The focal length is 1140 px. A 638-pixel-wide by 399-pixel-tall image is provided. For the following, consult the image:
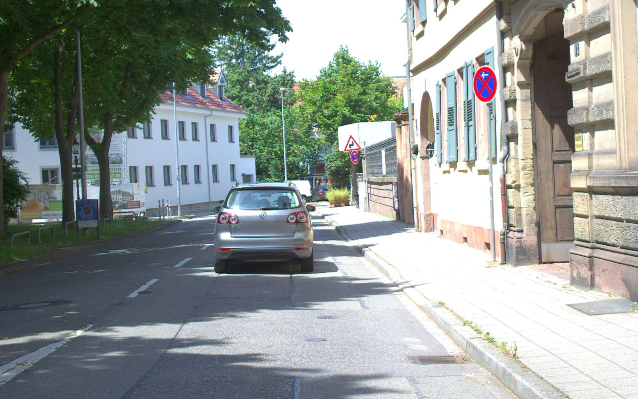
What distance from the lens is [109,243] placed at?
33.9 m

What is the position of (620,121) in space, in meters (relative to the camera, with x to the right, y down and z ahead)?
(3.35, -0.81, 12.57)

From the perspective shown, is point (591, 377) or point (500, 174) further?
point (500, 174)

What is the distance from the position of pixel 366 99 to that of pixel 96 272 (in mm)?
50428

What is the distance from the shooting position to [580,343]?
9.97 meters

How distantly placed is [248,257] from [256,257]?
0.41 ft

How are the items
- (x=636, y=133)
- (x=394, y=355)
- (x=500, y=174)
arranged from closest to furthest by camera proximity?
(x=394, y=355) → (x=636, y=133) → (x=500, y=174)

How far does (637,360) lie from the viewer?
28.8ft

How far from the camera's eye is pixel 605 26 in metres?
13.0

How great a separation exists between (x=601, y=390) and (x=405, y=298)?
808 centimetres

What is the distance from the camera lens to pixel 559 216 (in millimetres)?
17431

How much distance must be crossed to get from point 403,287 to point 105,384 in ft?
30.3

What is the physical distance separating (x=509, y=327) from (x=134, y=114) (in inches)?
1590

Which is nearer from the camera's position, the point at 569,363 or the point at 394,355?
the point at 569,363

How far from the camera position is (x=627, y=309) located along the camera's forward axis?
1209cm

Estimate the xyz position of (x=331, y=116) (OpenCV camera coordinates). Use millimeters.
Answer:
(894, -4969, 72207)

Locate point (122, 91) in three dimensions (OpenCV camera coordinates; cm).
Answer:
(-795, -423, 4668)

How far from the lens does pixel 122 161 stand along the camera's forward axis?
199 feet

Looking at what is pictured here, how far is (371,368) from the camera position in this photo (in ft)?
32.2

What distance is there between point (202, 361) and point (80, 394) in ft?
6.08

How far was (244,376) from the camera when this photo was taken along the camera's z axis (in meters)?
9.17

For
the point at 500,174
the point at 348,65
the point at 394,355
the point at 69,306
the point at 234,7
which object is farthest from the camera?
the point at 348,65

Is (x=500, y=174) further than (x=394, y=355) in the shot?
Yes
